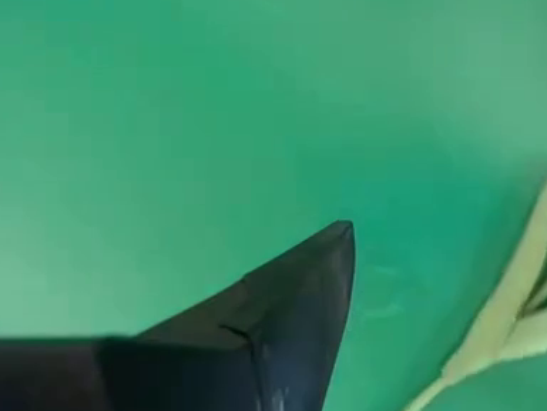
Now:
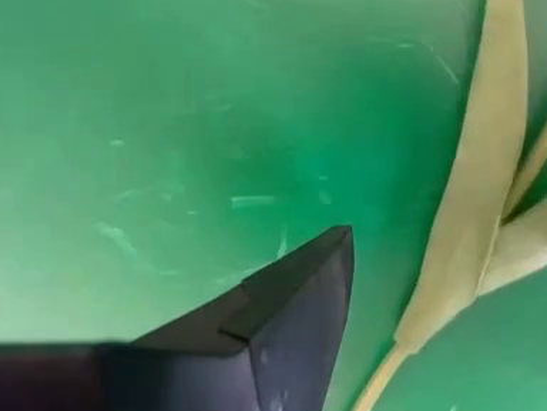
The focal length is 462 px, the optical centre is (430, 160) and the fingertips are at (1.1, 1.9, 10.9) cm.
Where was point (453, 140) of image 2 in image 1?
[504, 262]
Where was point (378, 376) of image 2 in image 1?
[421, 396]
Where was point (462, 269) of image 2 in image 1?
[490, 340]
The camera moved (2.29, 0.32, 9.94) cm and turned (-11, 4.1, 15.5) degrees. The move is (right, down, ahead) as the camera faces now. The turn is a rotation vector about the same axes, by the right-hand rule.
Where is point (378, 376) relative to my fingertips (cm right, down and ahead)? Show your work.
In image 1: (421, 396)
Lens distortion: small
With the camera's turn undone = (421, 396) rotated by (11, -4.1, -15.5) degrees = (437, 292)
Parallax in y = 292 - 376 = -84 px
Pixels from centre = 292 - 160 = 132 px
Depth = (focal length * move down - pixels from centre * move ahead) / parallax = (462 * 0.32 - 132 * 9.94) / (-84) = (147.84 - 1312.08) / (-84) = -1164.24 / (-84) = 13.9 cm
Right of the camera = (x - centre x) * depth / focal length = (378 - 430) * 13.9 / 462 = -1.6 cm
Down from the camera = (y - centre y) * depth / focal length = (376 - 160) * 13.9 / 462 = 6.5 cm
Offset = (right, down, depth) - fingertips = (-1.6, 6.5, 13.9) - (1.1, 1.9, 10.9) = (-2.7, 4.6, 3.0) cm
Would the fingertips close on that exact spot? no
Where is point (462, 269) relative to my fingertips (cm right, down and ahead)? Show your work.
In image 1: (490, 340)
Lens distortion: small
With the camera's turn undone = (490, 340) rotated by (11, -4.1, -15.5) degrees = (486, 227)
Parallax in y = 227 - 269 = -42 px
Pixels from centre = 227 - 160 = 67 px
Depth = (focal length * move down - pixels from centre * move ahead) / parallax = (462 * 0.32 - 67 * 9.94) / (-42) = (147.84 - 665.98) / (-42) = -518.14 / (-42) = 12.3 cm
Right of the camera = (x - centre x) * depth / focal length = (462 - 430) * 12.3 / 462 = 0.9 cm
Down from the camera = (y - centre y) * depth / focal length = (269 - 160) * 12.3 / 462 = 2.9 cm
Offset = (right, down, depth) - fingertips = (0.9, 2.9, 12.3) - (1.1, 1.9, 10.9) = (-0.2, 1.0, 1.4) cm
Would the fingertips close on that exact spot? maybe
